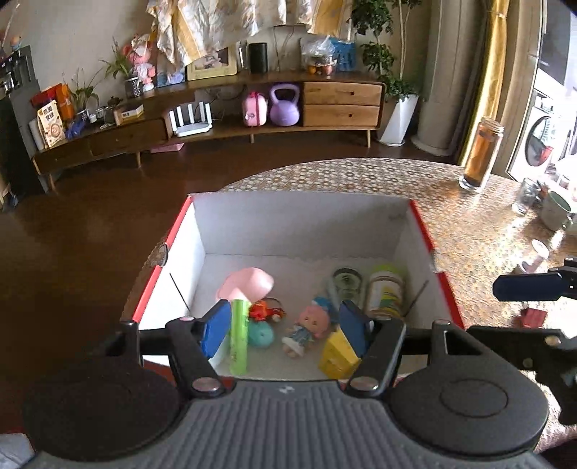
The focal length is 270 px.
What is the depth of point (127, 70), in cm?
124.8
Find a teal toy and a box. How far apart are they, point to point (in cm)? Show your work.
Teal toy: at (261, 334), depth ≈ 27.7 cm
Box: at (297, 236), depth ≈ 35.6 cm
Offset in the image plane ≈ 11.3 cm
Depth offset = 35.6 − 27.7 = 7.9 cm
Total distance = √(offset in the image plane² + depth offset²) = √(11.3² + 7.9²) = 13.8 cm
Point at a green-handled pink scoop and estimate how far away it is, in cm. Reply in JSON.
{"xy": [247, 285], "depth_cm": 29.5}
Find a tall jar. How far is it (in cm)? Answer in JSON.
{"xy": [479, 163], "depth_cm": 46.8}
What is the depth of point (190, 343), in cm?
8.6
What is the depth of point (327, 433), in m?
0.04
